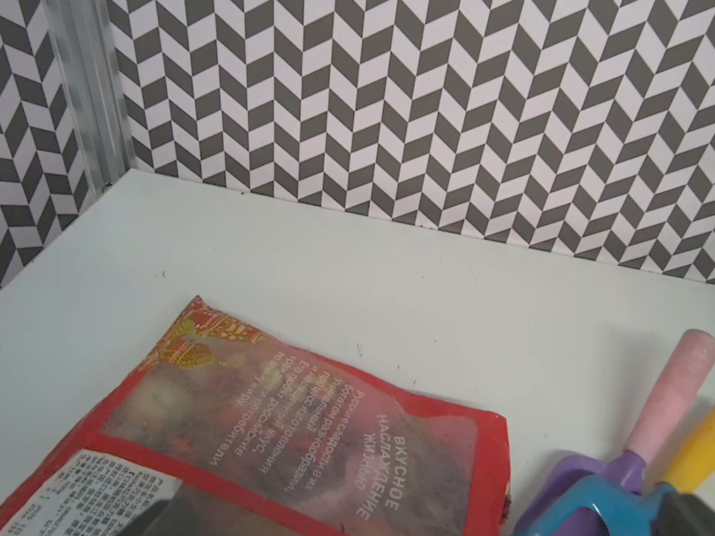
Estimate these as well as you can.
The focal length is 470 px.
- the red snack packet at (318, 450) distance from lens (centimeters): 25.6
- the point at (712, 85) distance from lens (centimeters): 38.2
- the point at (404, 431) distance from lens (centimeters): 27.2
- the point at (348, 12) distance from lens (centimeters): 39.6
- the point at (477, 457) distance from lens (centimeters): 26.5
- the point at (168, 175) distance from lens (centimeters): 52.5
